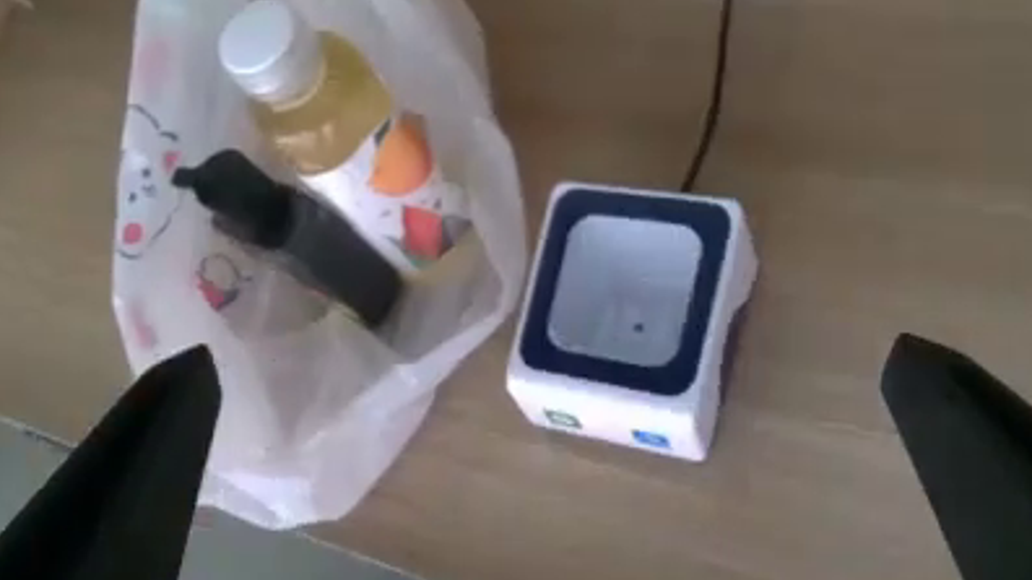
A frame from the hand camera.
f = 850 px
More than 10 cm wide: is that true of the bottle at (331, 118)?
No
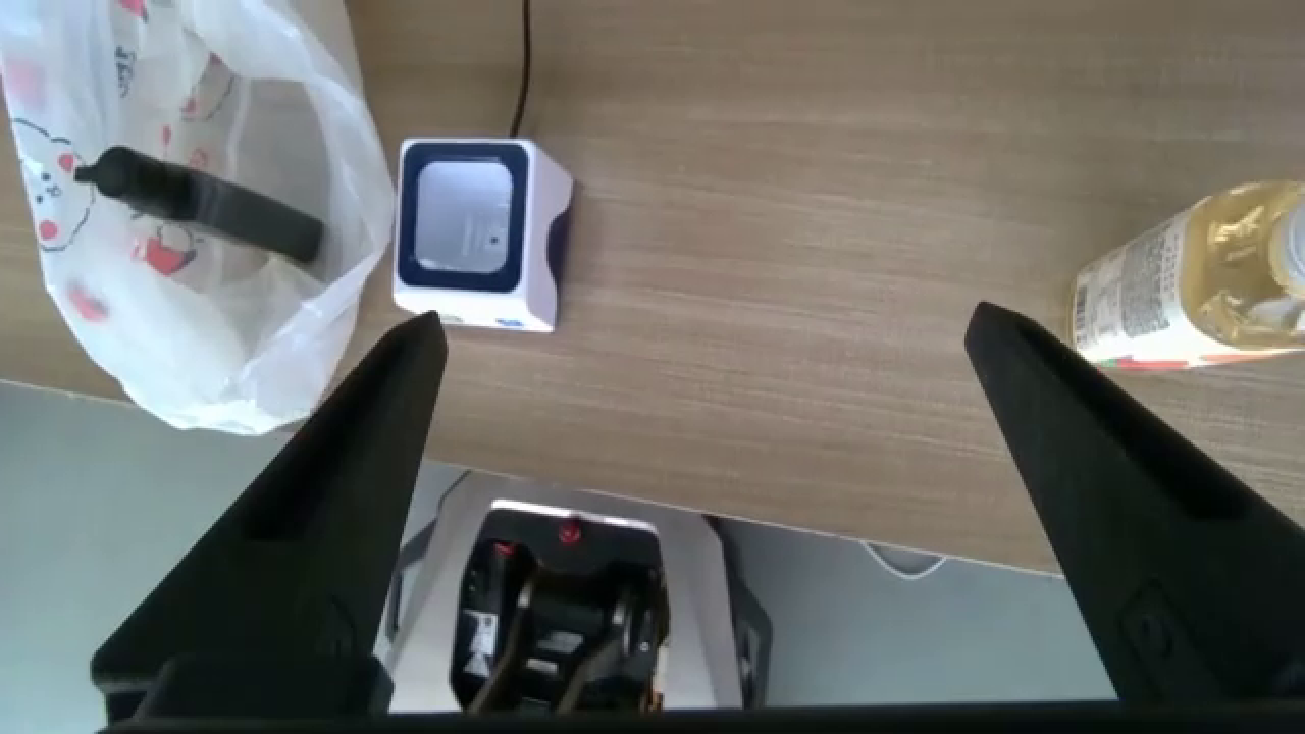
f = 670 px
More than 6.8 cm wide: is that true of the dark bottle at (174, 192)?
No
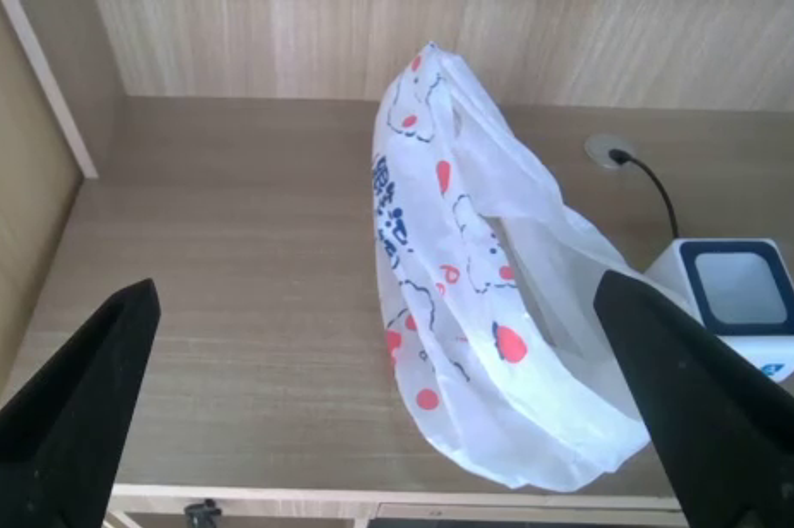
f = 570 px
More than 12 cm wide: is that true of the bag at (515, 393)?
Yes
